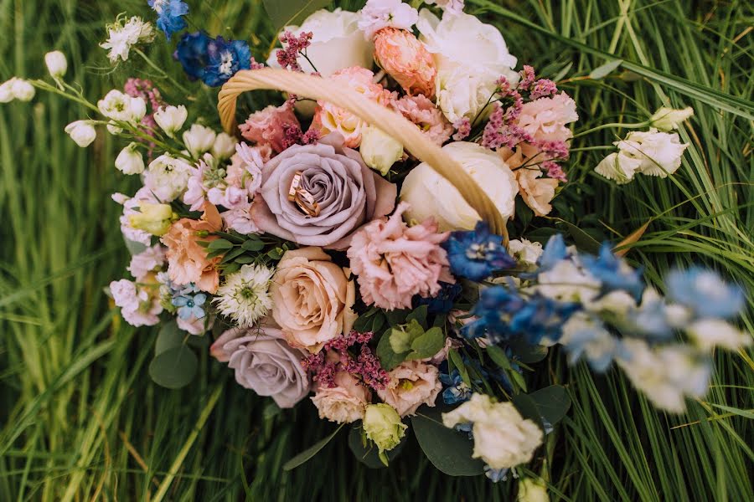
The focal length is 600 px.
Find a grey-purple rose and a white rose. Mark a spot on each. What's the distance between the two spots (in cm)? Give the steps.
Grey-purple rose: at (320, 188), depth: about 34.7 cm
White rose: at (449, 197), depth: about 33.6 cm
Offset across the image: about 7.3 cm
Depth offset = 34.7 - 33.6 = 1.1 cm
Total distance = sqrt(offset across the image^2 + depth offset^2) = sqrt(7.3^2 + 1.1^2) = 7.4 cm
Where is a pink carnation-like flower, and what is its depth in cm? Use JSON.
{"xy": [398, 261], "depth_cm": 31.6}
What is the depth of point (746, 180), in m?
0.437
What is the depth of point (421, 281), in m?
0.311
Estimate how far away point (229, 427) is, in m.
0.485
